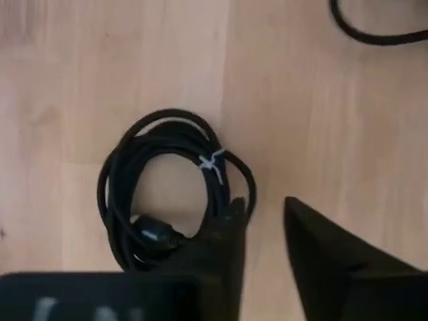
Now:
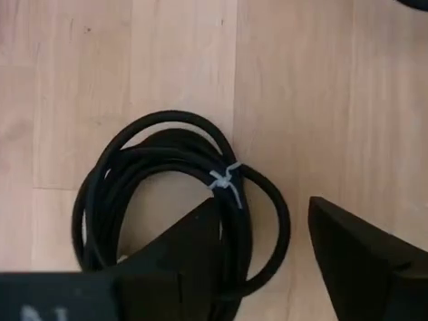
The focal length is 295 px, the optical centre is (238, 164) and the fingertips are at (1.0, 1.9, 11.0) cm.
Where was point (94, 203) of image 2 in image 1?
[115, 177]
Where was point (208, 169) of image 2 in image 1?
[197, 153]
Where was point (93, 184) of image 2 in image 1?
[114, 164]
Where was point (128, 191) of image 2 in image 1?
[139, 168]
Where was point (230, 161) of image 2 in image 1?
[216, 148]
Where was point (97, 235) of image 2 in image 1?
[117, 202]
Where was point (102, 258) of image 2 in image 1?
[124, 222]
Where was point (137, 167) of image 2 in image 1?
[145, 150]
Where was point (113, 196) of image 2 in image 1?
[128, 172]
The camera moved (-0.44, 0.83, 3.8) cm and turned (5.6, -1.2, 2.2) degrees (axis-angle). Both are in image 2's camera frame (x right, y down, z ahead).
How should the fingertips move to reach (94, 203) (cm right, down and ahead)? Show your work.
In image 1: (115, 177)
Lens distortion: small
Without the rotation = (115, 177) rotated by (-5.6, 1.2, -2.2) degrees = (122, 210)
Parallax in x = 122 - 94 = 28 px
Pixels from centre = 122 - 238 = -116 px
Depth = (focal length * move right - pixels from centre * move ahead) / parallax = (295 * (-0.44) - (-116) * 3.8) / 28 = (-129.8 - (-440.8)) / 28 = 311 / 28 = 11.1 cm
Right of the camera = (x - centre x) * depth / focal length = (94 - 238) * 11.1 / 295 = -5.4 cm
Down from the camera = (y - centre y) * depth / focal length = (203 - 164) * 11.1 / 295 = 1.5 cm
Offset = (right, down, depth) - fingertips = (-5.4, 1.5, 11.1) - (1.0, 1.9, 11.0) = (-6.4, -0.4, 0.1) cm
Is that point where the fingertips would close? no
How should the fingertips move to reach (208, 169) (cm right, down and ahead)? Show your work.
In image 1: (197, 153)
Lens distortion: small, but the shift is too small to rely on once the turn is undone
Estimated depth: about 11.2 cm
Right of the camera = (x - centre x) * depth / focal length = (208 - 238) * 11.2 / 295 = -1.1 cm
Down from the camera = (y - centre y) * depth / focal length = (169 - 164) * 11.2 / 295 = 0.2 cm
Offset = (right, down, depth) - fingertips = (-1.1, 0.2, 11.2) - (1.0, 1.9, 11.0) = (-2.1, -1.7, 0.2) cm
Is that point where the fingertips would close? maybe
